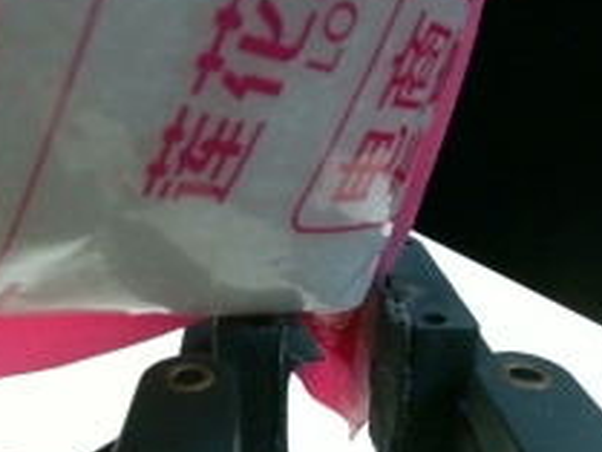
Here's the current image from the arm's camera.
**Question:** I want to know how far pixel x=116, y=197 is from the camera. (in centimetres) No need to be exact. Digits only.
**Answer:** 6

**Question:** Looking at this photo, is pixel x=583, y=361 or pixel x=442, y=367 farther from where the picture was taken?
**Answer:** pixel x=583, y=361

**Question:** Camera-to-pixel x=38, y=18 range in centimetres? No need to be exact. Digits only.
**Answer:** 4

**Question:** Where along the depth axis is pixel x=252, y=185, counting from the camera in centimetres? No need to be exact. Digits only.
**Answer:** 6

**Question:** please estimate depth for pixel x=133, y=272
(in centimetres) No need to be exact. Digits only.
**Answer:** 6

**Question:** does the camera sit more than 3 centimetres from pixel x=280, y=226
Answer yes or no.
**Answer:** Yes

